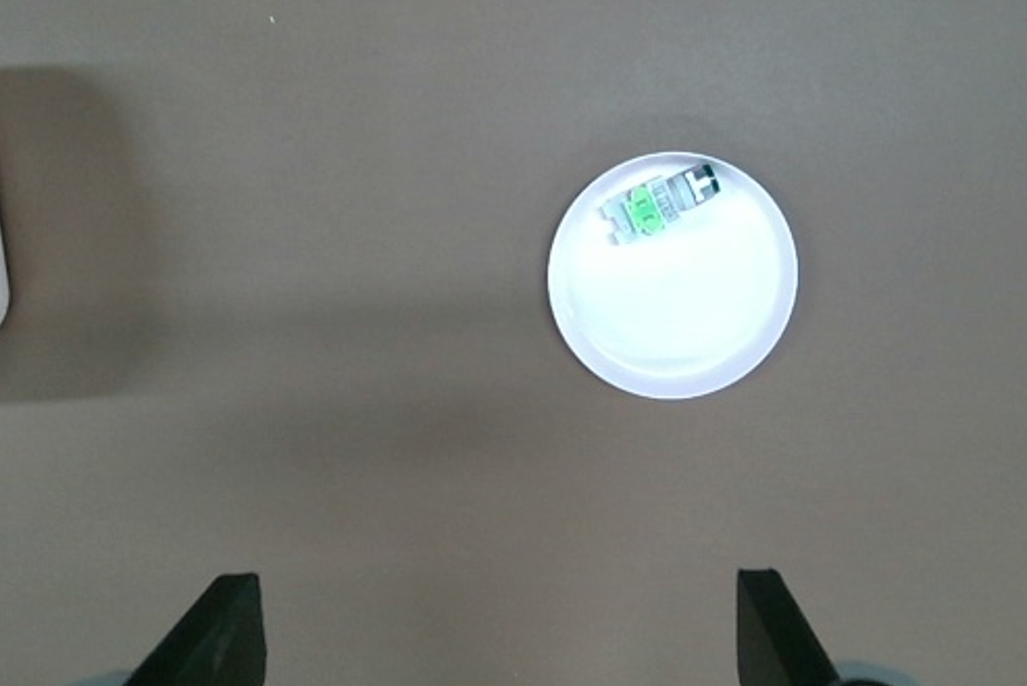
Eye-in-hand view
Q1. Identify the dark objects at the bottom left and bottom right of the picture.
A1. They are the two black fingers of the gripper.

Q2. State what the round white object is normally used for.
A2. Holding or serving food

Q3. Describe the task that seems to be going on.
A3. A gripper seems to be either picking up a small grey and green item from a round white dish or has just placed it there.

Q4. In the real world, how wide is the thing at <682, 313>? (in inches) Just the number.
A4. 7.4

